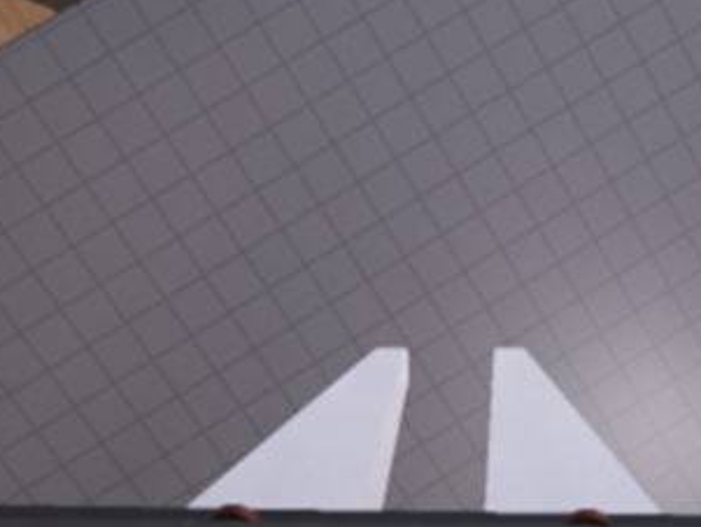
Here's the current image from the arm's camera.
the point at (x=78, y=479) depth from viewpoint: 413 millimetres.
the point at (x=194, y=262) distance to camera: 397 millimetres.
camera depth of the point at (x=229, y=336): 401 millimetres.
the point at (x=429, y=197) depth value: 390 millimetres.
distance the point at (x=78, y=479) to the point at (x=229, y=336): 95 millimetres.
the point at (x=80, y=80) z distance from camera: 388 millimetres.
